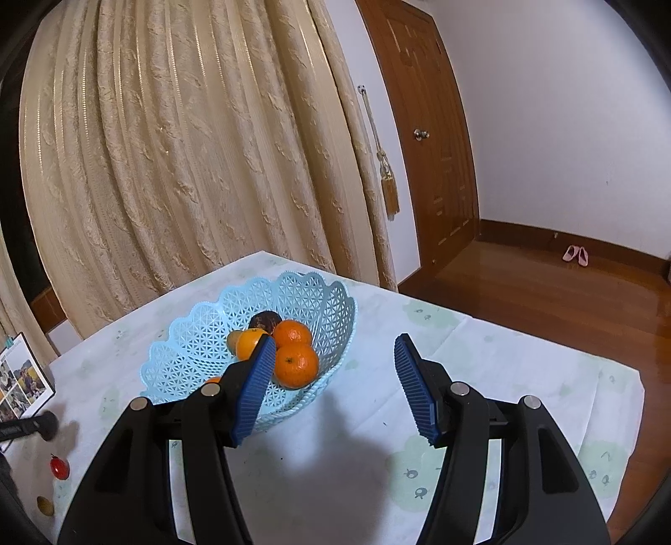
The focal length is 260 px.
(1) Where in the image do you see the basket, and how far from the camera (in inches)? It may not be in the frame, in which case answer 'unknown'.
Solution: (x=201, y=344), 10.4 in
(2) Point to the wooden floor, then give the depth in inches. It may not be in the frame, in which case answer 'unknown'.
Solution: (x=544, y=302), 46.7 in
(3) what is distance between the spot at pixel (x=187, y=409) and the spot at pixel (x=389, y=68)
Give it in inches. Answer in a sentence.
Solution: A straight line from the spot at pixel (x=187, y=409) to the spot at pixel (x=389, y=68) would be 65.3 in long.
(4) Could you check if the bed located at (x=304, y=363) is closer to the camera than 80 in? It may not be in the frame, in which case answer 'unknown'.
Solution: unknown
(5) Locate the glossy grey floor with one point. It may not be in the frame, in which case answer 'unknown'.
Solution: unknown
